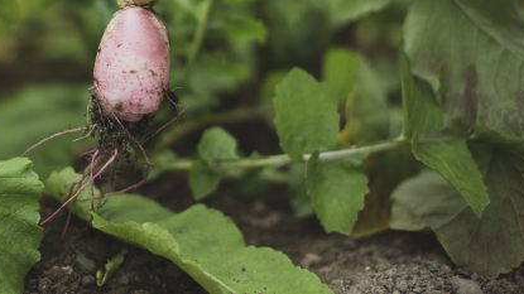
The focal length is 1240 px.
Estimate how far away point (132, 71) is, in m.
0.69
